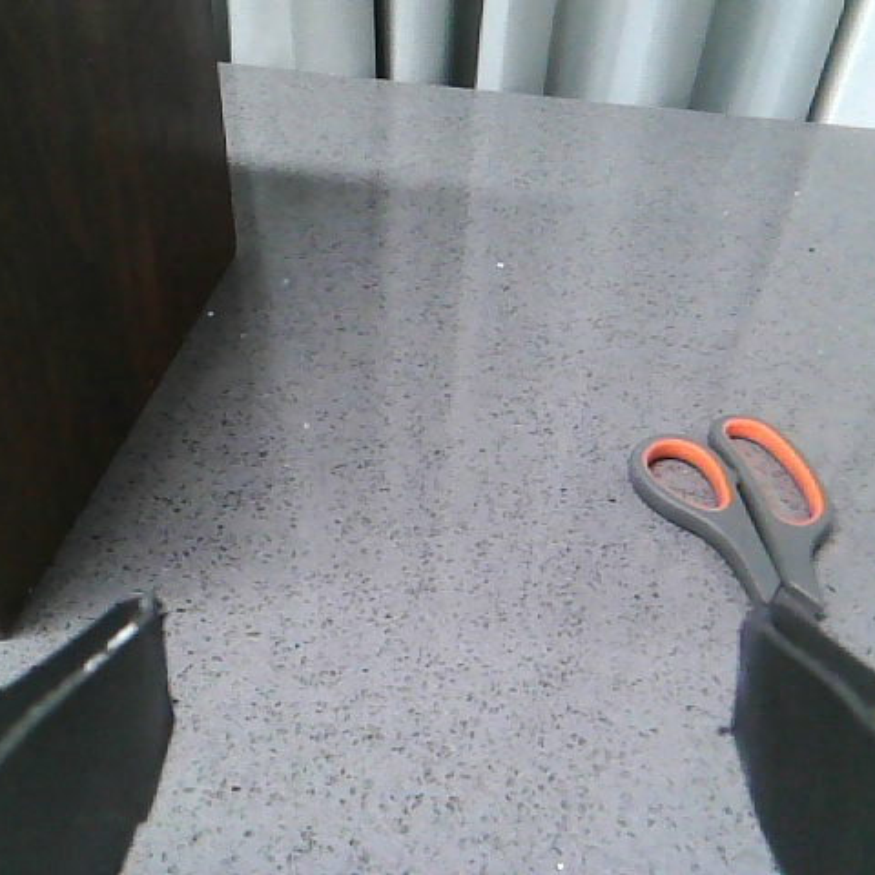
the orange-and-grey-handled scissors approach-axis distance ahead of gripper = 208 mm
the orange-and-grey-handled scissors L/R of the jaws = right
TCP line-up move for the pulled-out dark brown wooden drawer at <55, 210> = 130 mm to the left, 32 mm up
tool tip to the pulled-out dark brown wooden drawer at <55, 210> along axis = 198 mm
